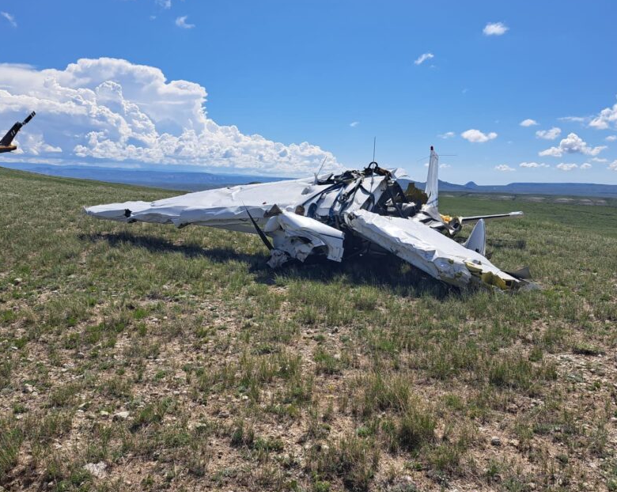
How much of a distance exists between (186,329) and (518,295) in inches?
326

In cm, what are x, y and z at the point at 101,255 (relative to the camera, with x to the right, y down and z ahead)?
(-653, 30, 1318)

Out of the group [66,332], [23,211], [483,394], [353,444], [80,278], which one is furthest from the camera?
[23,211]

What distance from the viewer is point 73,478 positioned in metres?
4.46

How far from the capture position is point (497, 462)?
4793 mm

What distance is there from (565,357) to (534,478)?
152 inches

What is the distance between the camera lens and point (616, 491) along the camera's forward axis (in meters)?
4.37

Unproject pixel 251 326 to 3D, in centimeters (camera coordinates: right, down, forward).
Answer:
(-120, 172, 882)

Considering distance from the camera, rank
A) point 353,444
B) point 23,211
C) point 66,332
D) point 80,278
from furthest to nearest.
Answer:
point 23,211, point 80,278, point 66,332, point 353,444

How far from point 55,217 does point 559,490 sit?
66.1 feet

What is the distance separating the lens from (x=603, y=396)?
6.29 metres

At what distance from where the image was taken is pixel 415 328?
8.93 m

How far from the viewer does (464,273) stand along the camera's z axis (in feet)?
34.3

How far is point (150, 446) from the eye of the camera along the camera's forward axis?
5.00 meters

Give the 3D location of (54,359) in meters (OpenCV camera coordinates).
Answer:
(-4.34, 1.95, 7.11)

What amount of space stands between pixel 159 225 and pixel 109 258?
21.3ft

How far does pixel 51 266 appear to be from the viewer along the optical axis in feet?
38.9

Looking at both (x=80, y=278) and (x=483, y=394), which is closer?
(x=483, y=394)

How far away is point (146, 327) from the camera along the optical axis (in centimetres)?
838

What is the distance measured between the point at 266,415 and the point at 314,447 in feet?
3.09

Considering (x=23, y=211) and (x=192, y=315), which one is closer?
(x=192, y=315)

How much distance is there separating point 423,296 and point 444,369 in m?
4.05

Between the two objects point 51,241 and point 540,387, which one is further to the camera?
point 51,241
